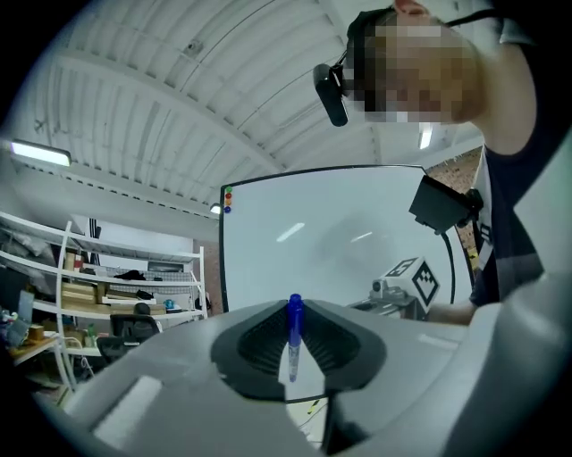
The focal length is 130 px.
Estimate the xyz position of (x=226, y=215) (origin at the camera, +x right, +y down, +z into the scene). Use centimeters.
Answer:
(-25.2, -6.4, 50.6)

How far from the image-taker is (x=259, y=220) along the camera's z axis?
497mm

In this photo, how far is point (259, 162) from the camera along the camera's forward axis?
5.026 feet

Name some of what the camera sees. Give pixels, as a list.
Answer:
- blue marker (294, 335)

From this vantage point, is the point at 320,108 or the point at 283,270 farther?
the point at 320,108

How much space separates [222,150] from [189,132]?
0.451 meters

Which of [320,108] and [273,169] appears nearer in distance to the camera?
[320,108]

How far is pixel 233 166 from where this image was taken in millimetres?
1683

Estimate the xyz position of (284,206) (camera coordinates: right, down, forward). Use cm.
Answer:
(-2.1, -9.7, 51.4)

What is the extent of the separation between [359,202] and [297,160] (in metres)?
1.634

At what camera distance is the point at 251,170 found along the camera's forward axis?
1817mm

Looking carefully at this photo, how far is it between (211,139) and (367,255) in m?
1.830

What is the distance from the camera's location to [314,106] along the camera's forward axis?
114.1 centimetres

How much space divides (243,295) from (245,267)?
0.095 m

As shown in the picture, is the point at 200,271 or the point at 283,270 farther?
the point at 200,271

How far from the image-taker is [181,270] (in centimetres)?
284.2

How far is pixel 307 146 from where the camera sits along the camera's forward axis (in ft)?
5.428

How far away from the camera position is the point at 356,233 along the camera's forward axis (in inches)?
18.58
